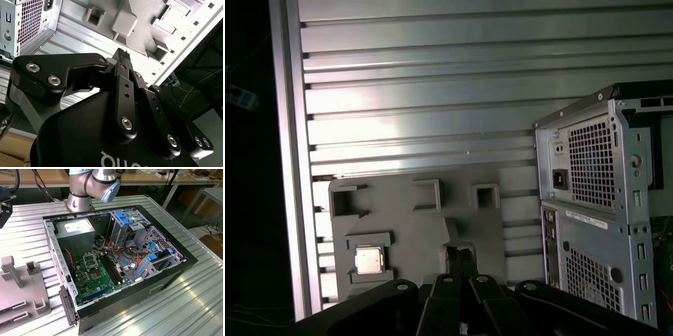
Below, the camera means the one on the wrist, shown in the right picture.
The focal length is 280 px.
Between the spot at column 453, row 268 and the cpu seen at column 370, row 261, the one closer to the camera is the spot at column 453, row 268.
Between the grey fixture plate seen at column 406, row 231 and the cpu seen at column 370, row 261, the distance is 56 mm.
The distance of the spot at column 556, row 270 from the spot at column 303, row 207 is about 325 mm.
